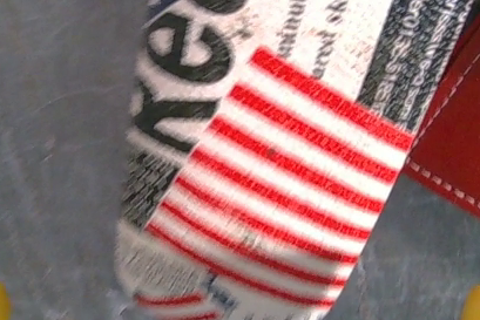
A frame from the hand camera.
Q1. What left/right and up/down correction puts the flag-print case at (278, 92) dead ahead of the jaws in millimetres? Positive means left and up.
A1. (-8, +41)

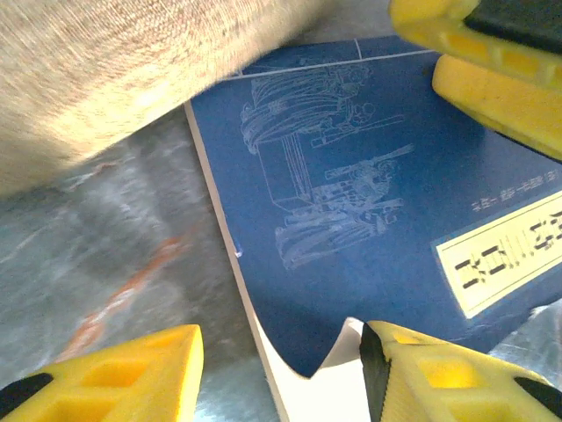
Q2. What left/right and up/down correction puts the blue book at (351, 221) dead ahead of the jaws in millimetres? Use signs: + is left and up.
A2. (-25, +15)

